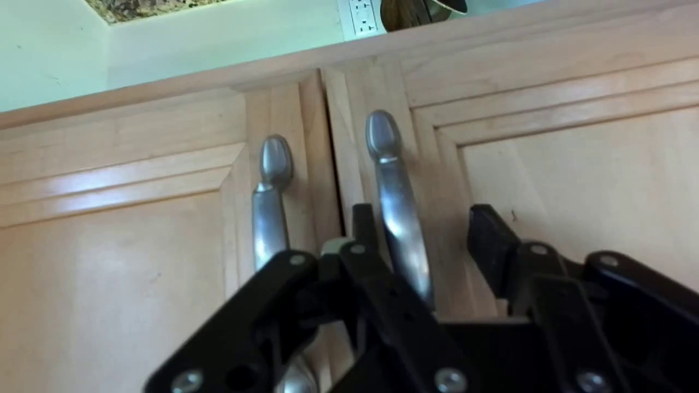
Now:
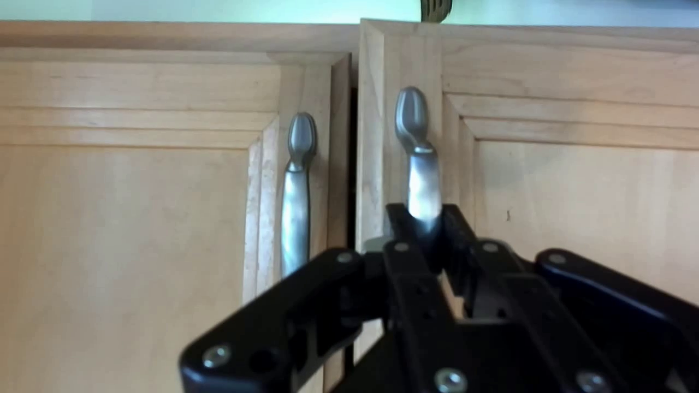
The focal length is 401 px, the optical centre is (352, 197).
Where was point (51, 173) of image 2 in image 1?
[14, 255]
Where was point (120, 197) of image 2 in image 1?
[86, 267]
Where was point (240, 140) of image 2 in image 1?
[210, 180]
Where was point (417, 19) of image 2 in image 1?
hidden
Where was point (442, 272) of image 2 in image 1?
moved
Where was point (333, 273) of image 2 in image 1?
on the gripper
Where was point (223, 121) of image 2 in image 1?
[190, 162]
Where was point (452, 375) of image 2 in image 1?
on the gripper
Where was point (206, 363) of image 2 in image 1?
on the gripper
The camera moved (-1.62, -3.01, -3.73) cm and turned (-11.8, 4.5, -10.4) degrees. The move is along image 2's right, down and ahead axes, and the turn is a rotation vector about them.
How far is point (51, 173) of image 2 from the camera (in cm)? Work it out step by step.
In image 1: (14, 255)
Lens distortion: small
Without the rotation = (14, 255) rotated by (11.8, -4.5, 10.4) degrees = (-44, 104)
Disparity in x = -44 - 51 = -95 px
Pixels from centre = -44 - 352 = -396 px
Depth = (focal length * move right - pixels from centre * move ahead) / disparity = (401 * (-1.62) - (-396) * (-3.73)) / (-95) = (-649.62 - 1477.08) / (-95) = -2126.7 / (-95) = 22.4 cm
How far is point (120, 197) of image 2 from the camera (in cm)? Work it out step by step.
In image 1: (86, 267)
Lens distortion: small
Without the rotation = (86, 267) rotated by (11.8, -4.5, 10.4) degrees = (38, 131)
Disparity in x = 38 - 120 = -82 px
Pixels from centre = 38 - 352 = -314 px
Depth = (focal length * move right - pixels from centre * move ahead) / disparity = (401 * (-1.62) - (-314) * (-3.73)) / (-82) = (-649.62 - 1171.22) / (-82) = -1820.84 / (-82) = 22.2 cm
